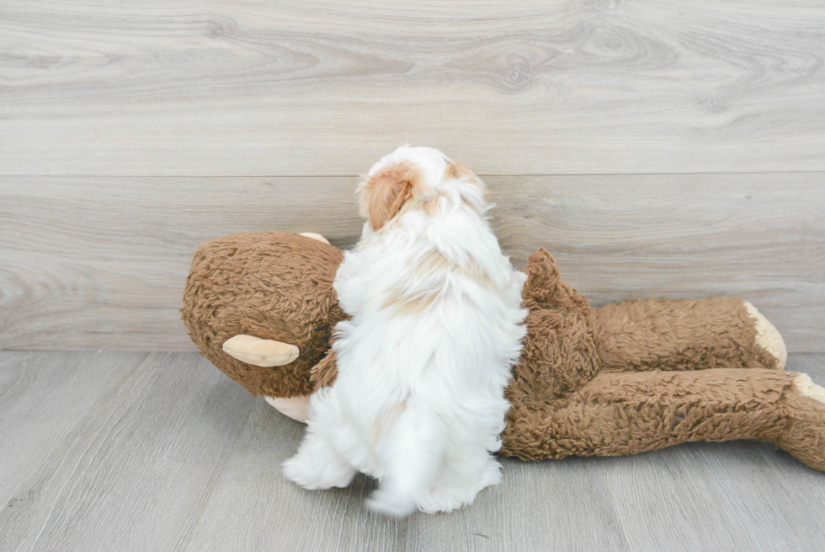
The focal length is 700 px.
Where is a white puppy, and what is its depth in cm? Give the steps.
Position in the image: (417, 343)
Edge pixels: (397, 515), (440, 153)
Apparent span = √((440 − 397)² + (515 − 153)²) = 365 px
Real span ≈ 26.0 cm
Depth = focal length × real span / apparent span = 700 × 26.0 / 365 = 49.9 cm
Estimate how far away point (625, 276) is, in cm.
66.7
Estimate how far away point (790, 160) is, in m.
0.624
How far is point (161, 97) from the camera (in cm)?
61.8
